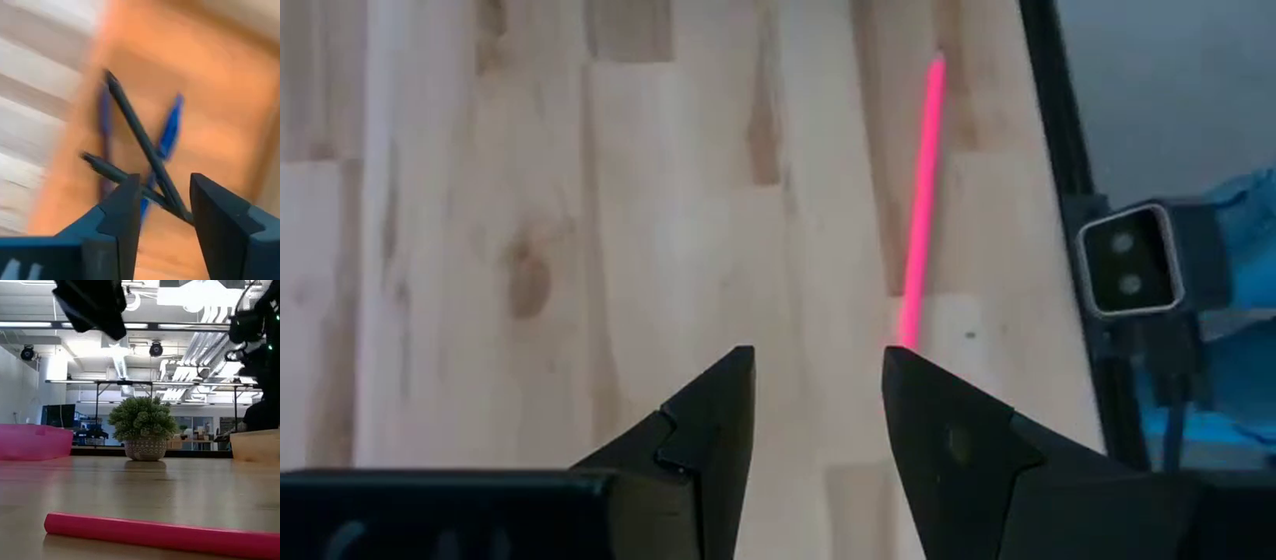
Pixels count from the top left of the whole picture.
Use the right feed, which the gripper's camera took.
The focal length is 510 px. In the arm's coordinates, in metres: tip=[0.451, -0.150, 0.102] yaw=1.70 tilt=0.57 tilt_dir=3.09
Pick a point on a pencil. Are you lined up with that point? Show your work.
Pencil: at (918, 202)
Going straight down, the gripper lands at: (776, 383)
Error right in the picture ≈ 0.067 m
Error up in the picture ≈ 0.084 m
Picture right, in the arm's axes = (cos(yaw), sin(yaw)) = (cos(1.70), sin(1.70)) = (-0.129, 0.992)
Picture up, in the arm's axes = (-sin(yaw), cos(yaw)) = (-0.992, -0.129)
Move = error right × picture right + error up × picture up = 0.067 × (-0.129, 0.992) + 0.084 × (-0.992, -0.129) = (-0.092, 0.056) m
Goal = tip + move = (0.451, -0.150) + (-0.092, 0.056) = (0.359, -0.094) m
Length of the move = √((-0.092)² + 0.056²) = 0.108 m
Lined up (within 0.02 m)? 0.108 ≥ 0.02, so no
